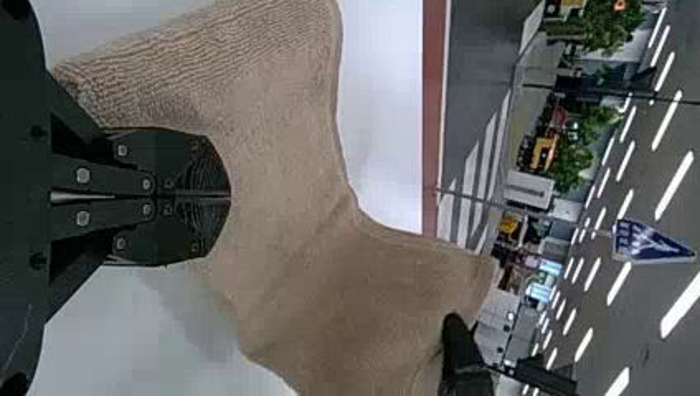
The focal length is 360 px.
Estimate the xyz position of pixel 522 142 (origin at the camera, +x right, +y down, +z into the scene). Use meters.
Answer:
(4.305, -1.347, 8.896)

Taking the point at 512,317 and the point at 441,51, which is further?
the point at 512,317

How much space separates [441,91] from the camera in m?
3.117

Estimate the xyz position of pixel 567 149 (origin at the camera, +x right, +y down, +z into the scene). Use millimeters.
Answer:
(6052, -1320, 9907)

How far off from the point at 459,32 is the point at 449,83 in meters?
0.438

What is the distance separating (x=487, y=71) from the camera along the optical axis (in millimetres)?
4441

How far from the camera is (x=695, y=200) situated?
4711mm

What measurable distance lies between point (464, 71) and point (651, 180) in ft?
18.970

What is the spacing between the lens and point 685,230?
4.732 m

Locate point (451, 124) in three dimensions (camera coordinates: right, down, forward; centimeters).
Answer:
(103.3, -73.5, 364.3)

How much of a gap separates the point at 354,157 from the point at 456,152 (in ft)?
12.933

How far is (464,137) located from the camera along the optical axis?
4.289m

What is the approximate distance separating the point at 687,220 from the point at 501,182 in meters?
3.135

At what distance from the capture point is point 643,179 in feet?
24.286

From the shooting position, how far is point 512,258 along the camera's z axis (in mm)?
9402

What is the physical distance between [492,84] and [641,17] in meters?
5.210

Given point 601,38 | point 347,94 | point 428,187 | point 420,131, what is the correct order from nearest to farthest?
point 347,94 < point 420,131 < point 428,187 < point 601,38

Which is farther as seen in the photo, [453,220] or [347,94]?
[453,220]

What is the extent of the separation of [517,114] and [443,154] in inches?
175.54

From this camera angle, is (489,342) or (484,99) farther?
(489,342)

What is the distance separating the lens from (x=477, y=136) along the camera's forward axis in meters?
4.847

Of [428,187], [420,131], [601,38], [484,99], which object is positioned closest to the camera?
[420,131]

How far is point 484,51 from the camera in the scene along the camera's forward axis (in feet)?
13.399
